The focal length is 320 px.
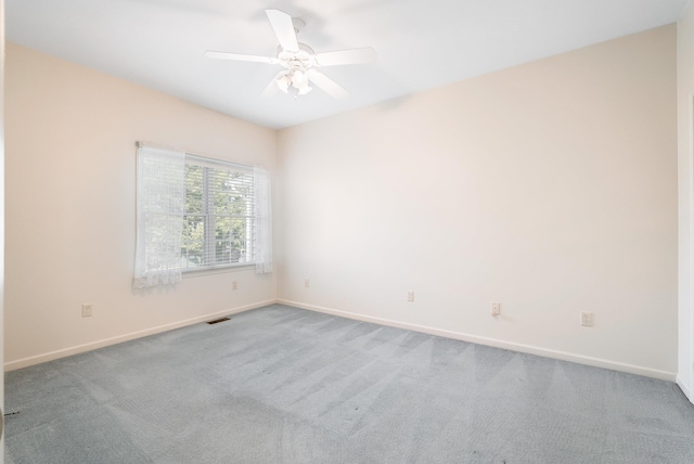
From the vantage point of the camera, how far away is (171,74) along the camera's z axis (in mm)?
3141

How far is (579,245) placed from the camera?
2742mm

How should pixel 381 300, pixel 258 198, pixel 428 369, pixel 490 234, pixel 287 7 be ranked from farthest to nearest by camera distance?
pixel 258 198
pixel 381 300
pixel 490 234
pixel 428 369
pixel 287 7

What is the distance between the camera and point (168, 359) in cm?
283

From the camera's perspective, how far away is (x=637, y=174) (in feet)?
8.29

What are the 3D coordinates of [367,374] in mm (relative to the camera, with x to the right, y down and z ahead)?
(159, 1128, 2551)

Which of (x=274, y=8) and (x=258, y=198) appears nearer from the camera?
(x=274, y=8)

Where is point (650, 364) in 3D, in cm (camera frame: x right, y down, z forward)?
(234, 103, 249)

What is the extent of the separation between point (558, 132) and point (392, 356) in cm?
246

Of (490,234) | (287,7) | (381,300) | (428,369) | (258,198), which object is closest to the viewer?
(287,7)

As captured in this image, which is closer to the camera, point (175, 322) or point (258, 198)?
point (175, 322)

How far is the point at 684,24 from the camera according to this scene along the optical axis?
227 centimetres

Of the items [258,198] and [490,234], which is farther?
[258,198]

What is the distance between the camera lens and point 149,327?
3.47 meters

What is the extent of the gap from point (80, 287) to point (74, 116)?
1.58 m

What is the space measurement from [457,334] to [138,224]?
138 inches

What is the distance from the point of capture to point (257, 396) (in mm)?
2232

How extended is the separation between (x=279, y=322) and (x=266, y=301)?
0.95 m

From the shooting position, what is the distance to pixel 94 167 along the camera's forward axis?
3.08 m

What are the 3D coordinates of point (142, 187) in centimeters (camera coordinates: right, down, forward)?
(-214, -47, 338)

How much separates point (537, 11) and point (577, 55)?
788mm

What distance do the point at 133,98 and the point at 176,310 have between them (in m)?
2.34

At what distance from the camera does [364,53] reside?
2.21 m
